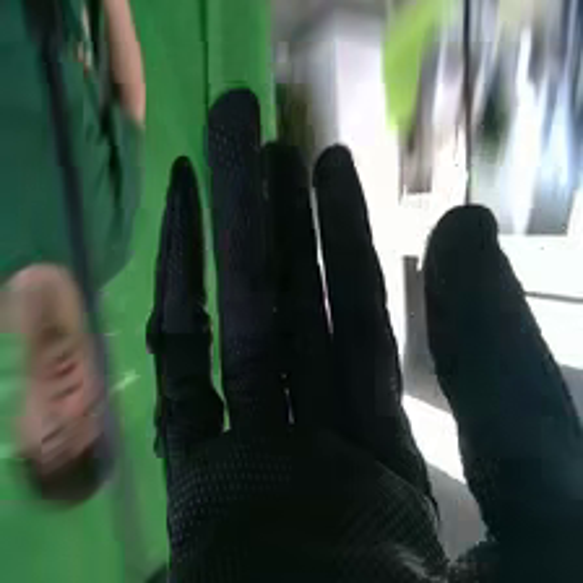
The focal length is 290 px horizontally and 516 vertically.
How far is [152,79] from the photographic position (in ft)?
3.545

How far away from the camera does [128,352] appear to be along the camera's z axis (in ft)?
3.434

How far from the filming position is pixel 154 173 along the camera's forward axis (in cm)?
109.2

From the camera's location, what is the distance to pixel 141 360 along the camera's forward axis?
1079 millimetres

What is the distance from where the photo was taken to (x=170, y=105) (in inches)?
44.36

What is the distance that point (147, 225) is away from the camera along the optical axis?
1078 mm

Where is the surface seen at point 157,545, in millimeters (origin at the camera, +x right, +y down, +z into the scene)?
(-537, 565, 1144)

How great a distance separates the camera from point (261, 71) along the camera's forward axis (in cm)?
126.9

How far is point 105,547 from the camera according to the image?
1.027 meters

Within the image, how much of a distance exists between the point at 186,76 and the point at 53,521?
38.76 inches

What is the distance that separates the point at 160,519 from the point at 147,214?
66.5cm

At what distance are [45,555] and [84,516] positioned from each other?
107mm

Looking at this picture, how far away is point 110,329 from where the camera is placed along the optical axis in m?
1.006

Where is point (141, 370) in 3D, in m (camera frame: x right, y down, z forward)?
(-0.563, 0.169, 1.080)

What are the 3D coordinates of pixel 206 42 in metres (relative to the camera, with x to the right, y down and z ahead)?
(-0.362, -0.574, 1.209)
